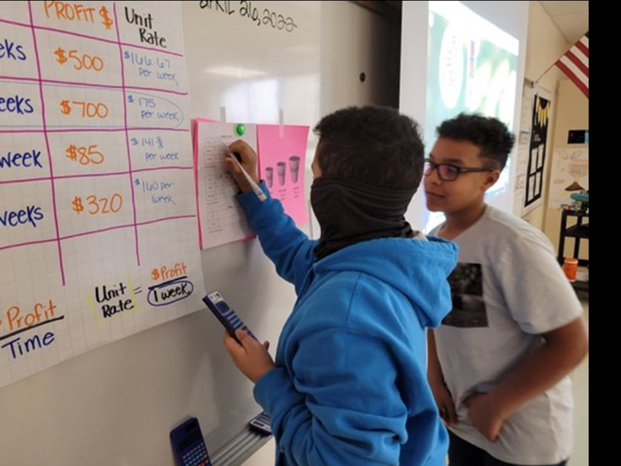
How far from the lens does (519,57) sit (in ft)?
6.21

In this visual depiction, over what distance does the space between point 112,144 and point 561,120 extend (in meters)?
0.98

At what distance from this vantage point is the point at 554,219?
1005 millimetres

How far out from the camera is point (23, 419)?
1.72 feet

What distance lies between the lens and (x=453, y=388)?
1068 millimetres

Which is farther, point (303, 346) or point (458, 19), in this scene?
point (458, 19)

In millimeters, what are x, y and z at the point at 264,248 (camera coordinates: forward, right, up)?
(891, -99, -32)

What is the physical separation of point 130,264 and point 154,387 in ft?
0.75

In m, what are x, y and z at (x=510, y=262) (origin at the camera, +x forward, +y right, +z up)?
(0.94, 0.42, -0.06)

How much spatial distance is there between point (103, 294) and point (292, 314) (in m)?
0.28

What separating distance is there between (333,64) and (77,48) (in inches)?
28.0

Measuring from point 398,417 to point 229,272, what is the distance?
444 millimetres

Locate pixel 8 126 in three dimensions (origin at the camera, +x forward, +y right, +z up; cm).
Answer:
(47, -35, 12)

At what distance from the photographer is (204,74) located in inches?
29.0

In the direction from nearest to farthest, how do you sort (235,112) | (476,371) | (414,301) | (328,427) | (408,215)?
(328,427) → (414,301) → (235,112) → (476,371) → (408,215)

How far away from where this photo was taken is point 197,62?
725mm

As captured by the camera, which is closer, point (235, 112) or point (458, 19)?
point (235, 112)

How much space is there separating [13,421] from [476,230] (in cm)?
93

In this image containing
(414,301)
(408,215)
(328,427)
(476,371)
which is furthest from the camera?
(408,215)

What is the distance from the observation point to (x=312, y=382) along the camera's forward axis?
0.54m

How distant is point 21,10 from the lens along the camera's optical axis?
0.48m

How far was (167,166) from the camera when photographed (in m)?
0.68

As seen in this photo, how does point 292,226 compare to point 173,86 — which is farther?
point 292,226
